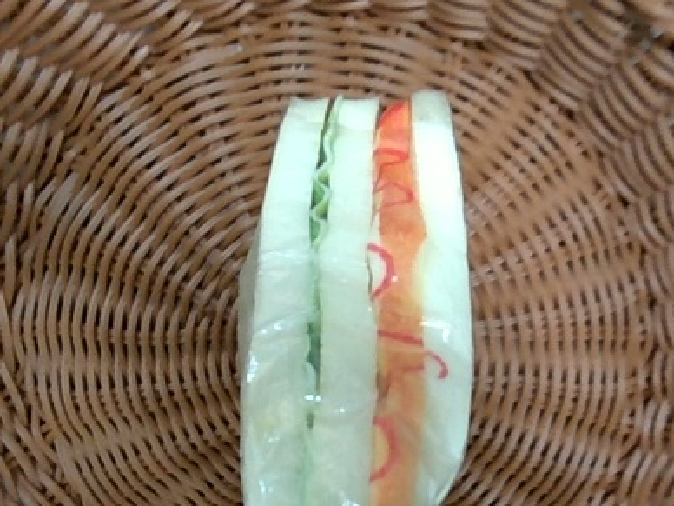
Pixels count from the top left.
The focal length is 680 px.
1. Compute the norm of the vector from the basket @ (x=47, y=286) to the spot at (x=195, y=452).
76 millimetres
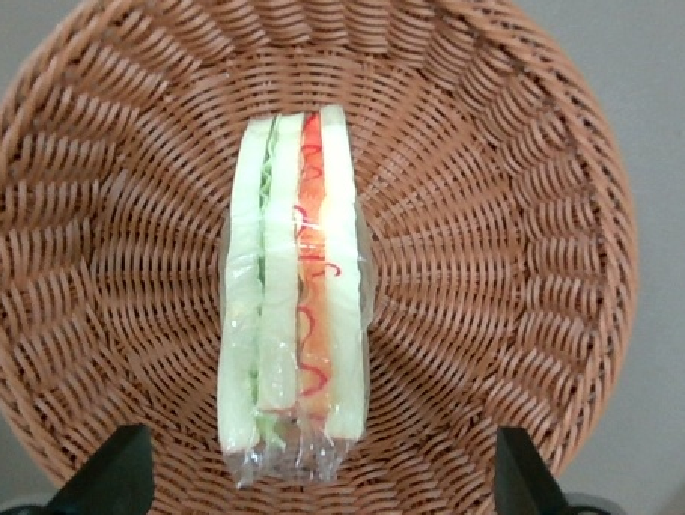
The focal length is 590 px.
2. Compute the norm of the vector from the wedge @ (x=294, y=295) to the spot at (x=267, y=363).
26 millimetres
